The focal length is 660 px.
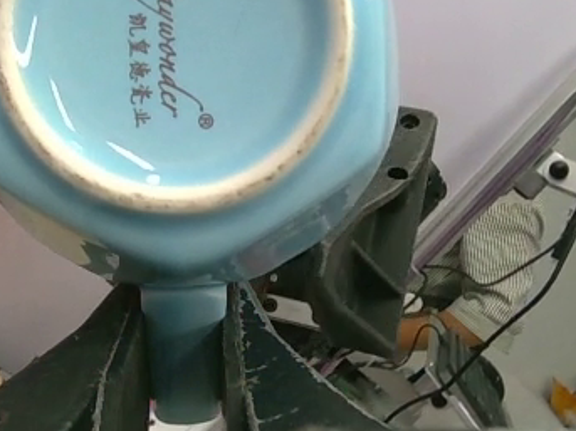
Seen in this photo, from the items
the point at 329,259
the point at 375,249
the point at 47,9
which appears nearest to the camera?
the point at 47,9

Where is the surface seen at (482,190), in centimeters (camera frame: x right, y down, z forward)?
(24.1, -3.3, 84.2)

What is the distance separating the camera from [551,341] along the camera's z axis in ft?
8.873

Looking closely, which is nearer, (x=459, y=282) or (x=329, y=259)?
(x=329, y=259)

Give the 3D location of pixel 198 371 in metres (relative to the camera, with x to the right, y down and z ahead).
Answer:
(-0.016, 0.028, 0.119)

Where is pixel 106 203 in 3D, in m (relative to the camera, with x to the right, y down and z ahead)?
(-0.022, -0.001, 0.079)

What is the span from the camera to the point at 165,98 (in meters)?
0.080

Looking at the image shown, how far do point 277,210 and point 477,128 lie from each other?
790 mm

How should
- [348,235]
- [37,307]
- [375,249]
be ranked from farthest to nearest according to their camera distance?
[37,307] > [375,249] > [348,235]

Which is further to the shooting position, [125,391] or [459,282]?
[459,282]

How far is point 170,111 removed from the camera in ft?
0.264

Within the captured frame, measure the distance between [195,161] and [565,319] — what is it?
283.4cm

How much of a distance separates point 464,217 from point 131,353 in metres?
0.790

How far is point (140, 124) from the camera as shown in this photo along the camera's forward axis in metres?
0.080

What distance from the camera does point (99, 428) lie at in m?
0.073

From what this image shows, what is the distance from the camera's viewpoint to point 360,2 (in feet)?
0.269

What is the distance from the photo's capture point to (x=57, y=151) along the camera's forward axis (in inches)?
2.99

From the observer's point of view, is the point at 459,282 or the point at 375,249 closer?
the point at 375,249

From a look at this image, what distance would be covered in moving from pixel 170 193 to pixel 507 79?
0.804 m

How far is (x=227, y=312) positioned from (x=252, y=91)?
4.7cm

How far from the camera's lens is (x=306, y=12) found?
8.1 centimetres

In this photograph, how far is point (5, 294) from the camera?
0.797 metres
